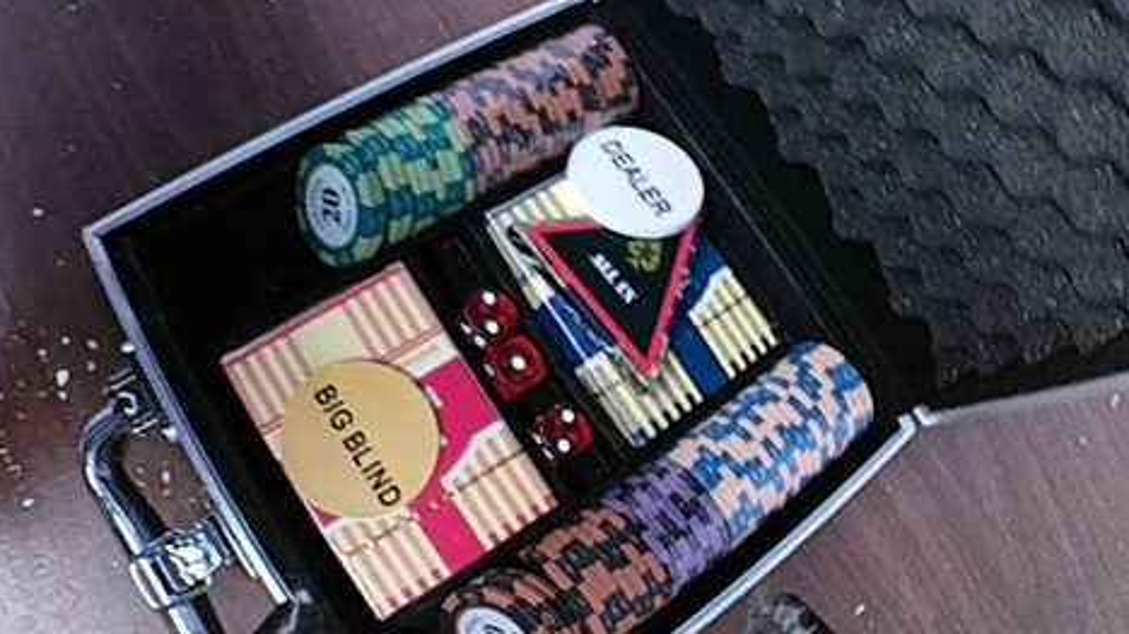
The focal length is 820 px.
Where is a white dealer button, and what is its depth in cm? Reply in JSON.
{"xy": [638, 179], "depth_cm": 27.3}
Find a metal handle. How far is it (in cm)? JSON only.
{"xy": [126, 415], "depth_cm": 21.9}
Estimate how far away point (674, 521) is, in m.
0.22
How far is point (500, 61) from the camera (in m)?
0.29
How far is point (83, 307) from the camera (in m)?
0.25
